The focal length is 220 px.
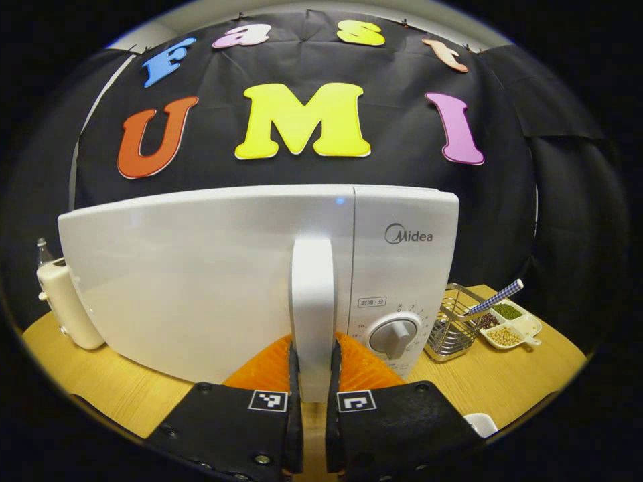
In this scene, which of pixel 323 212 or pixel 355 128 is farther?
pixel 355 128

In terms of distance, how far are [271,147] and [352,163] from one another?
0.637 ft

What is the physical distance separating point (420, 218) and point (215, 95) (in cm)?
62.6

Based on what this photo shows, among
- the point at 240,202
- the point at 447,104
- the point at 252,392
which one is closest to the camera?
the point at 252,392

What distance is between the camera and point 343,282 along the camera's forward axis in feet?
0.40

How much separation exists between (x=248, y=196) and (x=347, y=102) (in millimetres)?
515

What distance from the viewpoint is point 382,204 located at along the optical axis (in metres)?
0.11

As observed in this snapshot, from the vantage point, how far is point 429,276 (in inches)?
4.86

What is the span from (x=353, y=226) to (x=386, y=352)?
0.11 meters

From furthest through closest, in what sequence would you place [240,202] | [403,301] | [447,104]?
[447,104] → [403,301] → [240,202]

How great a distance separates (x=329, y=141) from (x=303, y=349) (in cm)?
48.6

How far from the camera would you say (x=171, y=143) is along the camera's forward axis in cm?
40.9

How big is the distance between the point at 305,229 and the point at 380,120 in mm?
511

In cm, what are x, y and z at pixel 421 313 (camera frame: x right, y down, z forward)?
(7.1, 5.8, 13.2)

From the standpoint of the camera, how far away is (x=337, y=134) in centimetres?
45.5

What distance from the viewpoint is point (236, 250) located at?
11.3cm

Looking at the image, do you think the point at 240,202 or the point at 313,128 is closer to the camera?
the point at 240,202

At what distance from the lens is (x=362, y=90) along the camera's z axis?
435mm

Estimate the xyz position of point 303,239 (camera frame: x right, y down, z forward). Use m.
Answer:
(-0.009, -0.001, 0.113)

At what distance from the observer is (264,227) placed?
11.0 cm

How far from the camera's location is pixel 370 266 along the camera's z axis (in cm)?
12.0

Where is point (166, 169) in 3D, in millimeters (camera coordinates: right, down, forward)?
(-405, -216, 423)

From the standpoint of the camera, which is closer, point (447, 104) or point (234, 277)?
point (234, 277)
